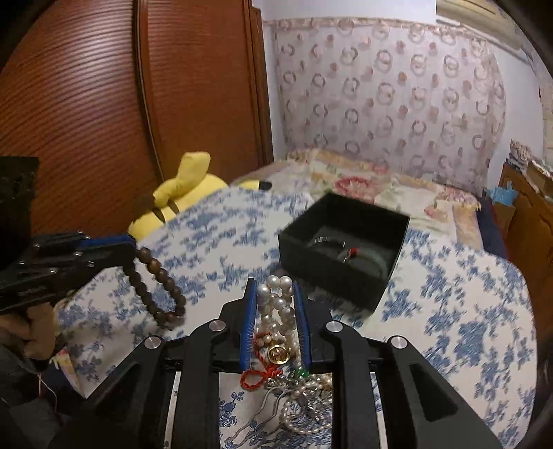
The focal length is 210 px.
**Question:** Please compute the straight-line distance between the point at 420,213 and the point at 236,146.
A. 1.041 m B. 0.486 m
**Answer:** A

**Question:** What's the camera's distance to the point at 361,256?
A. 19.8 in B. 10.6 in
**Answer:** B

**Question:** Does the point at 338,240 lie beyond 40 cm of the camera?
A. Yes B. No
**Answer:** B

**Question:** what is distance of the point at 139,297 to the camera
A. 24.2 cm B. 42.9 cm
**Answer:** A

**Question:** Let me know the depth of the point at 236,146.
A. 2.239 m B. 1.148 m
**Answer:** B

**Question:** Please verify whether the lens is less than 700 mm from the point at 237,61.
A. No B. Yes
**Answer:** A

